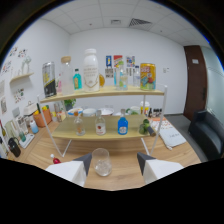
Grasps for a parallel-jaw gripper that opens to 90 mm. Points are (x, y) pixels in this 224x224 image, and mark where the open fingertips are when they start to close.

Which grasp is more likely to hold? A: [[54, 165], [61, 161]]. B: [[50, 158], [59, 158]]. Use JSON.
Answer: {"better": "B", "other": "misses"}

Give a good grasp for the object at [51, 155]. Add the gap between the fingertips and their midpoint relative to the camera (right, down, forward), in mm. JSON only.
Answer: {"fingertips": [[51, 161], [57, 157]], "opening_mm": 43, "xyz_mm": [-266, 218, 295]}

